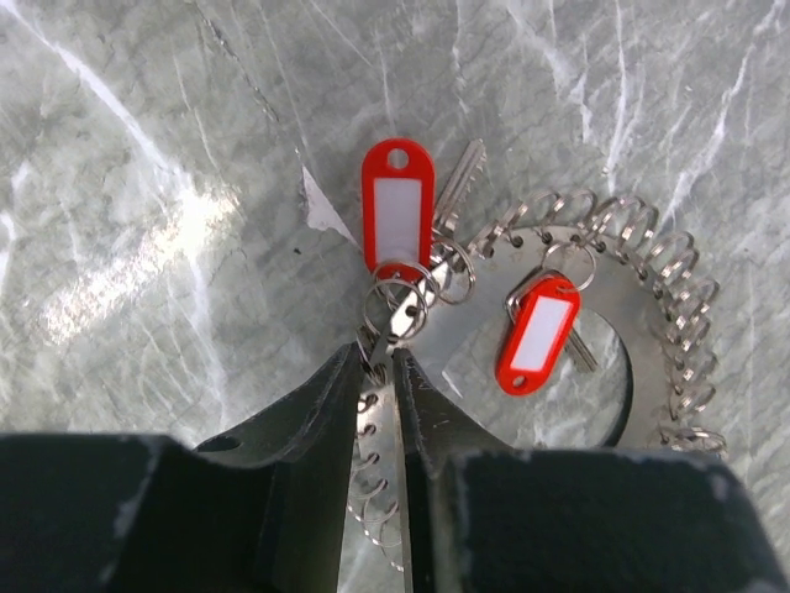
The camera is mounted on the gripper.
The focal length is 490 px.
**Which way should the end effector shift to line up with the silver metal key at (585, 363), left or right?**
Right

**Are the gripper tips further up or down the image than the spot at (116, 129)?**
Down

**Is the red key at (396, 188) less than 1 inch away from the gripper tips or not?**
No

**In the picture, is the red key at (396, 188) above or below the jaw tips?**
Above

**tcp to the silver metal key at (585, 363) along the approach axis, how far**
0.9 inches

